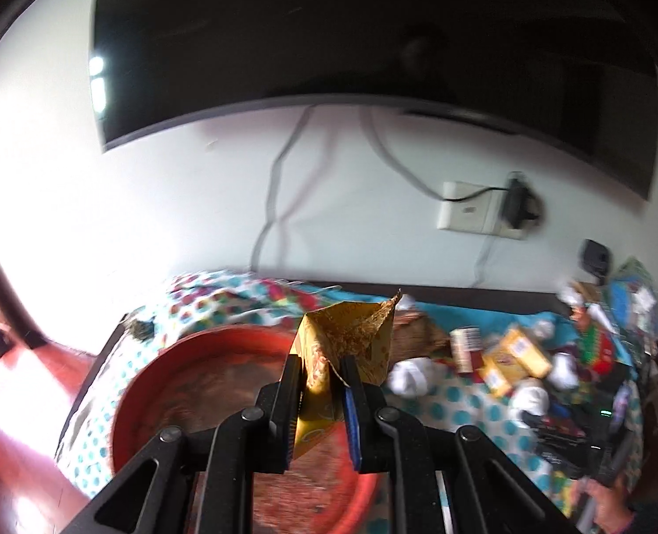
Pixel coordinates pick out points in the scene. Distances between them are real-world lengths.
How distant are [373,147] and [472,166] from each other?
0.505 ft

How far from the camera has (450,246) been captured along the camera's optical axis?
1.406ft

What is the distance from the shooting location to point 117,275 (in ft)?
1.763

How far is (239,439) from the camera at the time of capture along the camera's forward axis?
0.189 ft

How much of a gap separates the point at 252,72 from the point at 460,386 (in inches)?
18.00

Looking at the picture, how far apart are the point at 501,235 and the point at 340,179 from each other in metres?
0.287

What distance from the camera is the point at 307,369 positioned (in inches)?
4.29

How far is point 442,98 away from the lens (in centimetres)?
22.0

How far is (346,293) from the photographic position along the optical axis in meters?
0.457

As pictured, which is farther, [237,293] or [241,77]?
[237,293]

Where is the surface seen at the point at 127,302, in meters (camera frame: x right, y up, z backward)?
(-0.565, -0.087, -0.595)

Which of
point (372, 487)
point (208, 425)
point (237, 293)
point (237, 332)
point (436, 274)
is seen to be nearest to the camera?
point (372, 487)

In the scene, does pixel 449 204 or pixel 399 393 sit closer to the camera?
pixel 399 393

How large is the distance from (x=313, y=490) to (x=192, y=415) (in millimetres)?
180

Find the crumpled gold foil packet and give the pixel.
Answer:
[346,338]

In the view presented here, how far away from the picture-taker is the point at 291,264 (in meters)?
0.481

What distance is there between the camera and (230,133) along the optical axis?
1.150ft

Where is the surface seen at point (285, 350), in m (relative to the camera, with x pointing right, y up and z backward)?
(-0.058, -0.112, -0.349)

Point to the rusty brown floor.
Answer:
(27, 440)
